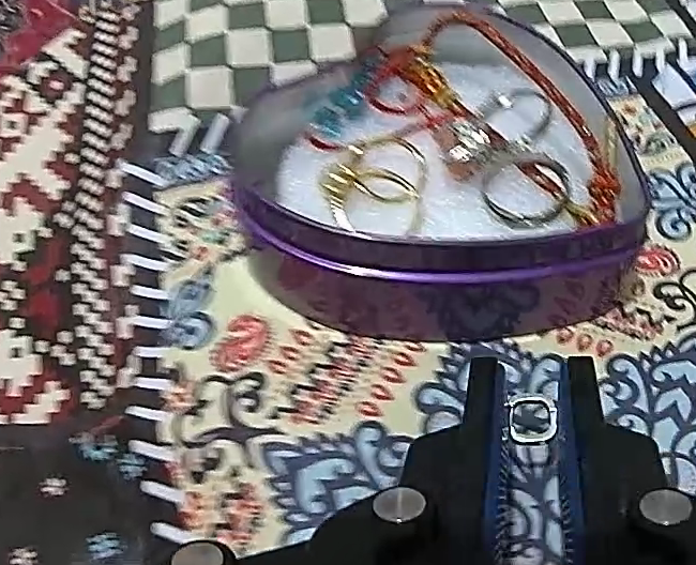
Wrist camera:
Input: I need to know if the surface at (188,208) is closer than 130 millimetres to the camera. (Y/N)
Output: N
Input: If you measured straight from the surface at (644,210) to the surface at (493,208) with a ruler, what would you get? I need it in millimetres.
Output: Roughly 35 millimetres.
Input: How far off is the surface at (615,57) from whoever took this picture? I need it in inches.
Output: It's 8.4 inches away.
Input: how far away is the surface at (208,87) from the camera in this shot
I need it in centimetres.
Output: Maybe 20.9 centimetres.
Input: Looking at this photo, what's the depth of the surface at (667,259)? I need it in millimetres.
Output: Depth: 163 millimetres.
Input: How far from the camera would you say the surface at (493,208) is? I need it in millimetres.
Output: Estimated at 151 millimetres.
